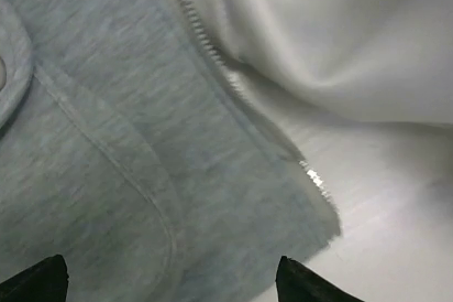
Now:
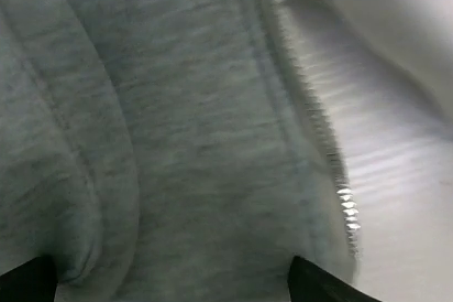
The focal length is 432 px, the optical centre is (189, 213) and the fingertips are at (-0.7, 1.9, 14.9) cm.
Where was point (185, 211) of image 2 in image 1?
[211, 216]
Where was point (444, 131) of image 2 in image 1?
[353, 124]
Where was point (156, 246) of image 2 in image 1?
[200, 248]
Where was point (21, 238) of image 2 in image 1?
[109, 264]
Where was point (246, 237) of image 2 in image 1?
[257, 221]
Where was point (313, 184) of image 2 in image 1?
[286, 170]
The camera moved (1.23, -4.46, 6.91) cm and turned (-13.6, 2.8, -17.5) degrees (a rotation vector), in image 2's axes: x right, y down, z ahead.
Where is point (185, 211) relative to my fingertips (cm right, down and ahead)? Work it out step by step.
In image 1: (211, 216)
Lens distortion: small
Corrected for the turn = (211, 216) rotated by (13.6, -2.8, 17.5) degrees = (204, 117)
Shift in y = 117 - 211 = -94 px
Pixels from centre = 117 - 213 = -96 px
Depth = (focal length * move down - pixels from centre * move ahead) / shift = (432 * (-4.46) - (-96) * 6.91) / (-94) = (-1926.72 - (-663.36)) / (-94) = -1263.36 / (-94) = 13.4 cm
Right of the camera = (x - centre x) * depth / focal length = (185 - 189) * 13.4 / 432 = -0.1 cm
Down from the camera = (y - centre y) * depth / focal length = (211 - 213) * 13.4 / 432 = -0.1 cm
From the fingertips = (right, down, depth) - fingertips = (-0.1, -0.1, 13.4) - (-0.7, 1.9, 14.9) = (0.6, -2.0, -1.5) cm
If I closed now, would that point be between the fingertips? no
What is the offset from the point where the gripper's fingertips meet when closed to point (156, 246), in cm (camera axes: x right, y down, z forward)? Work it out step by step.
In image 1: (200, 248)
Lens distortion: small
Corrected for the turn = (200, 248) rotated by (13.6, -2.8, 17.5) degrees = (184, 145)
Shift in y = 145 - 246 = -101 px
Pixels from centre = 145 - 213 = -68 px
Depth = (focal length * move down - pixels from centre * move ahead) / shift = (432 * (-4.46) - (-68) * 6.91) / (-101) = (-1926.72 - (-469.88)) / (-101) = -1456.84 / (-101) = 14.4 cm
Right of the camera = (x - centre x) * depth / focal length = (156 - 189) * 14.4 / 432 = -1.1 cm
Down from the camera = (y - centre y) * depth / focal length = (246 - 213) * 14.4 / 432 = 1.1 cm
From the fingertips = (right, down, depth) - fingertips = (-1.1, 1.1, 14.4) - (-0.7, 1.9, 14.9) = (-0.4, -0.8, -0.5) cm
If I closed now, would that point be between the fingertips? yes
